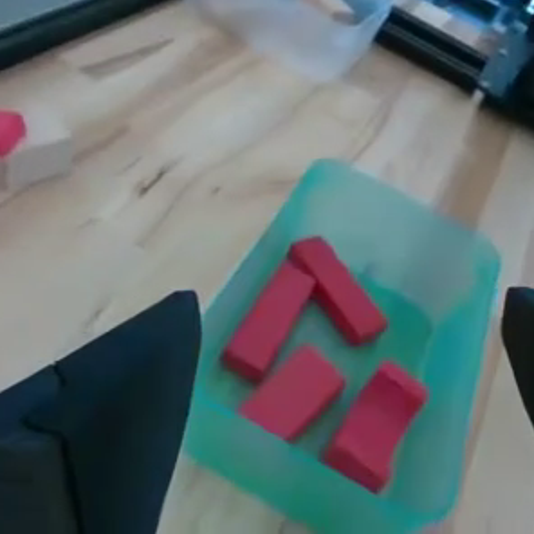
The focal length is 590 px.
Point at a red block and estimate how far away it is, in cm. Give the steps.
Pixel: (354, 314)
Edges: (299, 242), (373, 338)
Size in pixels = √((373 − 299)² + (338 − 242)²) = 121 px
Actual size ≈ 7.6 cm
Distance = focal length × actual size / size in pixels = 590 × 7.6 / 121 = 37.1 cm
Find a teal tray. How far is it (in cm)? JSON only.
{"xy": [423, 262], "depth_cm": 38.0}
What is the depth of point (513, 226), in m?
0.491
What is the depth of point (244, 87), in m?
0.509
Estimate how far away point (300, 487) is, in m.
0.244
